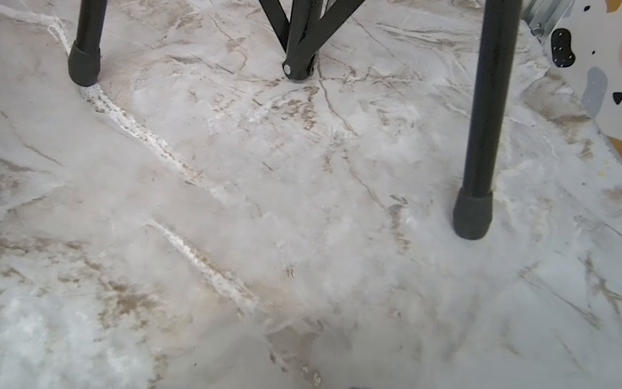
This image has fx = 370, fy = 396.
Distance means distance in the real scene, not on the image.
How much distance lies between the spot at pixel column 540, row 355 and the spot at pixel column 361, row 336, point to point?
0.083 m.
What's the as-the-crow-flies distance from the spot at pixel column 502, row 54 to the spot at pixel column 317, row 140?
0.110 m.
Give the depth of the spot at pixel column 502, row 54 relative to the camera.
0.160 m.
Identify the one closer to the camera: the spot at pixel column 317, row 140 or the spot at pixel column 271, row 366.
The spot at pixel column 271, row 366.
